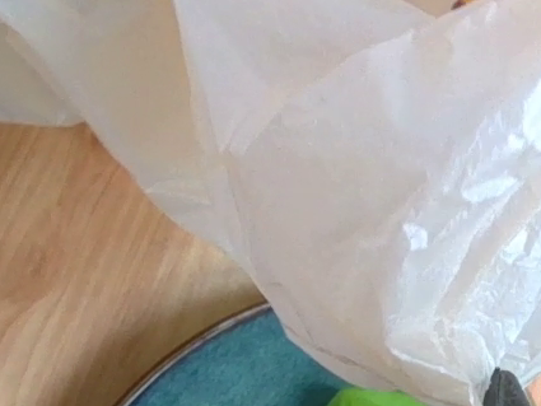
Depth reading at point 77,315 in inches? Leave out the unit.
11.0
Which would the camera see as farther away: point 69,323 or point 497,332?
point 69,323
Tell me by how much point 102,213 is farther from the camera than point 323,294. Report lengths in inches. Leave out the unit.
6.6
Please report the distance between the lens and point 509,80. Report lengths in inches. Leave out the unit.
4.2
